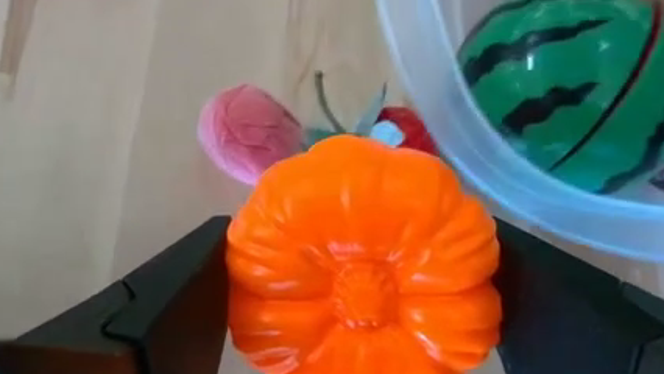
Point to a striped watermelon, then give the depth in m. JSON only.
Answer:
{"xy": [582, 67], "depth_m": 0.116}

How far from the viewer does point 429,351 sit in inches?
3.52

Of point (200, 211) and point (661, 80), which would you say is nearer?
point (661, 80)

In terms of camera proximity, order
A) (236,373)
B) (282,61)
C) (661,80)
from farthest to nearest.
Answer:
(282,61), (236,373), (661,80)

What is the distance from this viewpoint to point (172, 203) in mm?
160

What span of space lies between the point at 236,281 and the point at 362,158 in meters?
0.032

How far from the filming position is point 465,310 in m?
0.088

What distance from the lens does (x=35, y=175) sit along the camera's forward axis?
0.158m

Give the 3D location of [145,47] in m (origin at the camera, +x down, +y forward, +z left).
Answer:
(-0.048, 0.170, 0.065)

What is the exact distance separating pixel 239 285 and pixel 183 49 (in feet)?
0.359

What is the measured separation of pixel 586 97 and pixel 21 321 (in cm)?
16.6

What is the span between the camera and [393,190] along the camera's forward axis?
88mm

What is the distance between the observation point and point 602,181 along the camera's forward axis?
125mm

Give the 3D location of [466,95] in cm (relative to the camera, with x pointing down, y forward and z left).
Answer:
(-2.3, 12.9, -3.4)

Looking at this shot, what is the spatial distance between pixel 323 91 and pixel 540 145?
0.077 m

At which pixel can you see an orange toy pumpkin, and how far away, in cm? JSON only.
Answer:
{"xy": [360, 278], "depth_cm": 8.9}

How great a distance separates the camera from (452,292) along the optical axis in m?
0.089

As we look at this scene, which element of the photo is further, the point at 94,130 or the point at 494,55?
the point at 94,130

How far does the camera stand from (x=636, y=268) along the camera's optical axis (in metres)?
0.171
